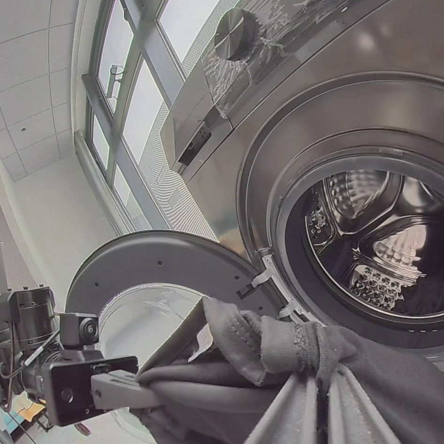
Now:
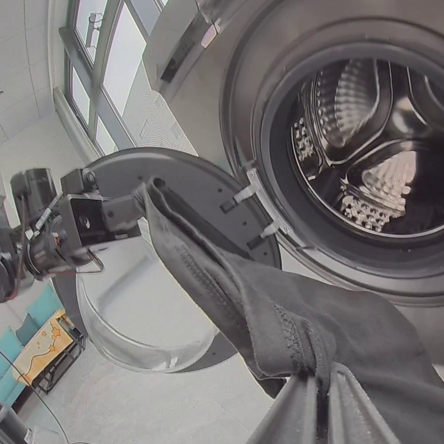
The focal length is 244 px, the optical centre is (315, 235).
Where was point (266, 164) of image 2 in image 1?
[281, 252]
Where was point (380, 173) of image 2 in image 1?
[391, 242]
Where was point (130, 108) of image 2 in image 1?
[147, 158]
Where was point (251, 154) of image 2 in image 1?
[267, 242]
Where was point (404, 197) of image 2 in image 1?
[416, 265]
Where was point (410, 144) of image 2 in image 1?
[420, 218]
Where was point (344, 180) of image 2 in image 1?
[356, 250]
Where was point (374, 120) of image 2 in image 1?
[385, 194]
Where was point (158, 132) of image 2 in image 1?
[174, 186]
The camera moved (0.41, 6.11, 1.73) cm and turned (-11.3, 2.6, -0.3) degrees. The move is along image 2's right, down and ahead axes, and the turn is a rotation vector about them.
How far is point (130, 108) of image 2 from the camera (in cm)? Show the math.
Same point in image 1: (147, 158)
Lens distortion: too large to triangulate
Depth ≈ 165.4 cm
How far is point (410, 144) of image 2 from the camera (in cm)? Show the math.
Same point in image 1: (420, 218)
Lens distortion: too large to triangulate
Depth ≈ 50.8 cm
